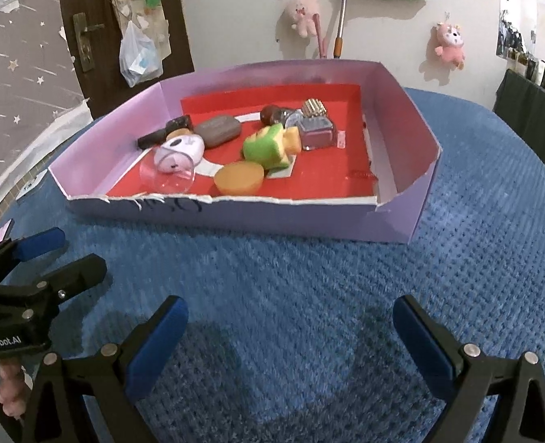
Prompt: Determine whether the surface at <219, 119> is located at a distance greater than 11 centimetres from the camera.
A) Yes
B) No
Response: A

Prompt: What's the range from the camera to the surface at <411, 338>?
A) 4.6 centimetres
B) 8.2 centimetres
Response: B

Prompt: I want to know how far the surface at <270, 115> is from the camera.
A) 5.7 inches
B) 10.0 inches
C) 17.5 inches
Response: B

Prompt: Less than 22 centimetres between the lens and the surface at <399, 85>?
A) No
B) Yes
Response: B

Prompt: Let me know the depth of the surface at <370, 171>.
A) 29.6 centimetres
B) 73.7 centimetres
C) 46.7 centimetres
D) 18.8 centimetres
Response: D

